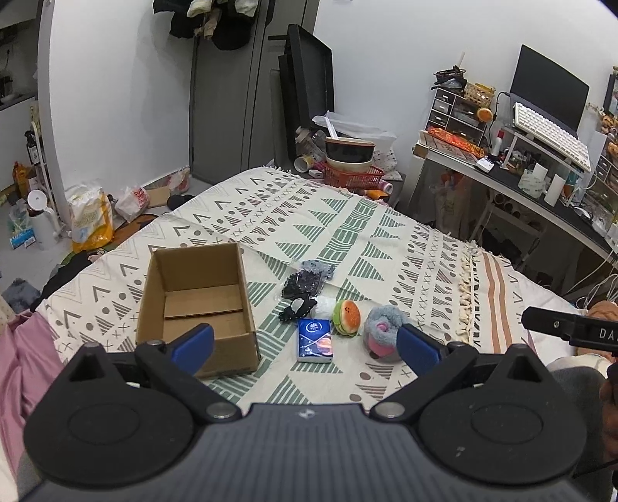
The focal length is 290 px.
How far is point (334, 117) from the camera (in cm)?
108.6
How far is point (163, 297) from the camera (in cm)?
46.7
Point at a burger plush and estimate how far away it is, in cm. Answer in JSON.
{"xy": [346, 318], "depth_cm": 45.0}
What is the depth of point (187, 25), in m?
1.012
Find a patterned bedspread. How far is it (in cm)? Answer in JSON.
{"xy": [347, 231], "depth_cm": 70.7}
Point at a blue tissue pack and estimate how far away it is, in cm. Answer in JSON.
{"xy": [314, 340], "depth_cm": 42.3}
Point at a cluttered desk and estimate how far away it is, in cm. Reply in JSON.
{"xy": [540, 181], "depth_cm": 60.0}
